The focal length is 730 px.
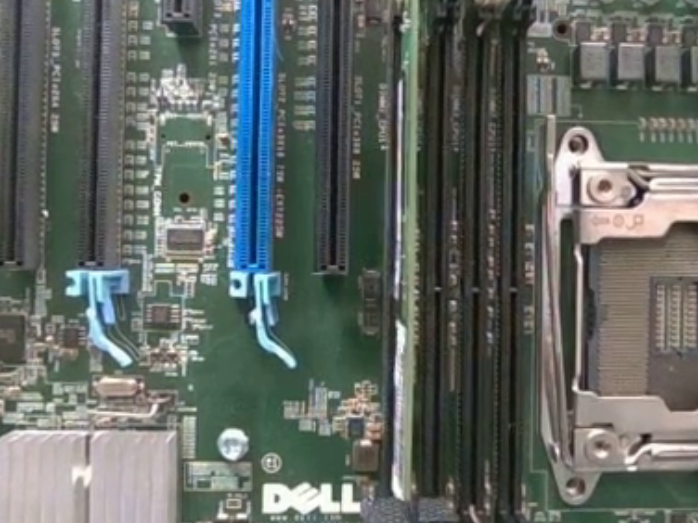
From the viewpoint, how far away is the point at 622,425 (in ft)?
0.64

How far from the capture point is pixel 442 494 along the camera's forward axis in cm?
19.6

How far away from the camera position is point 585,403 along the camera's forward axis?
19.6 centimetres

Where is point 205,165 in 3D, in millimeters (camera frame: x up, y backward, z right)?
(26, -199, -39)

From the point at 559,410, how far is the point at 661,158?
7.6 centimetres

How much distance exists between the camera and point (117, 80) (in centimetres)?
19.5

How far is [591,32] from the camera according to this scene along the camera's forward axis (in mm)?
201

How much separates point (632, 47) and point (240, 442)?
0.496 ft

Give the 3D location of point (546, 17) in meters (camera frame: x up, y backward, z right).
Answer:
(0.068, -0.201, 0.055)

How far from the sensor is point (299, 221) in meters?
0.20

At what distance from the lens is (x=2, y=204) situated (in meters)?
0.19

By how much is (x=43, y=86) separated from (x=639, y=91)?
163mm

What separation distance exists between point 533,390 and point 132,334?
0.360 ft

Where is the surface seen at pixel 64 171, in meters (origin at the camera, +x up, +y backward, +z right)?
(0.024, -0.198, -0.076)

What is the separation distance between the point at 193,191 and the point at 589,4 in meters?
0.12

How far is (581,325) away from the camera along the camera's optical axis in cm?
19.7

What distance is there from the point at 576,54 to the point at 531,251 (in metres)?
0.06

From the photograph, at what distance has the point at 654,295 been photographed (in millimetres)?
199
